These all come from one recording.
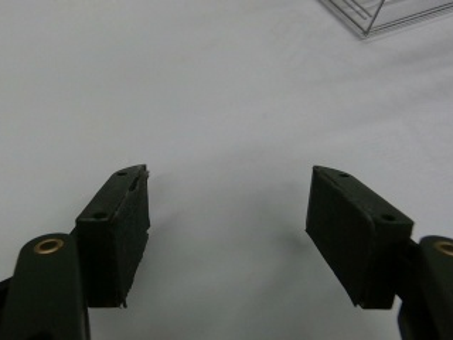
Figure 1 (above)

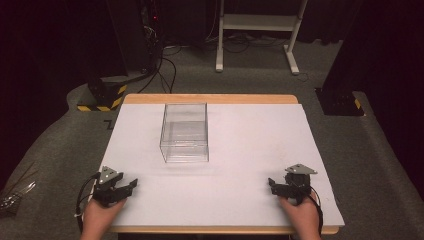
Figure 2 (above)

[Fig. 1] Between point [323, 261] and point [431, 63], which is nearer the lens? Looking at point [431, 63] and point [323, 261], what sits nearer the lens is point [323, 261].
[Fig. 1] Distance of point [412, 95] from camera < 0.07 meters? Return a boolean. False
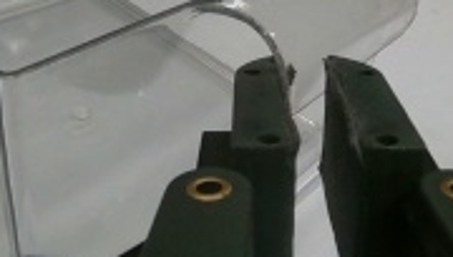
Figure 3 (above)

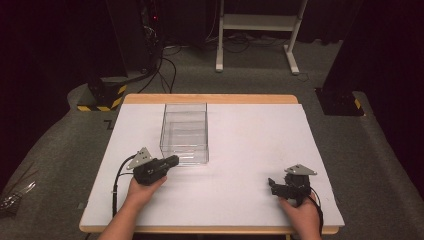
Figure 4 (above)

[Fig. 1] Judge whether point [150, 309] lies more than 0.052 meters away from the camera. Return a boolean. True
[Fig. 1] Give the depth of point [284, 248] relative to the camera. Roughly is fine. By my estimate, point [284, 248] is 0.11 meters from the camera.
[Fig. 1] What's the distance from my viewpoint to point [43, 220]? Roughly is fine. Point [43, 220] lies at roughly 0.11 meters from the camera.
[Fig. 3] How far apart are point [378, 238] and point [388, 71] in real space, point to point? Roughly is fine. Point [388, 71] lies at a distance from point [378, 238] of about 0.22 meters.
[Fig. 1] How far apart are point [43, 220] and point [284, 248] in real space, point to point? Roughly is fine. Between point [43, 220] and point [284, 248], the distance is 0.09 meters.
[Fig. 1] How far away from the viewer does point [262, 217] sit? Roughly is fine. Measured from the camera, point [262, 217] is 0.12 meters away.
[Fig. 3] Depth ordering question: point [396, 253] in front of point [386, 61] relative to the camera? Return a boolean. True
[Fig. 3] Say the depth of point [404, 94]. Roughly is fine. By my estimate, point [404, 94] is 0.27 meters from the camera.
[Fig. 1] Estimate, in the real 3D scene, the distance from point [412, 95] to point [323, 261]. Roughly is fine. Between point [412, 95] and point [323, 261], the distance is 0.10 meters.
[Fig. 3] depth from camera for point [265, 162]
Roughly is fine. Point [265, 162] has a depth from the camera of 0.08 meters.
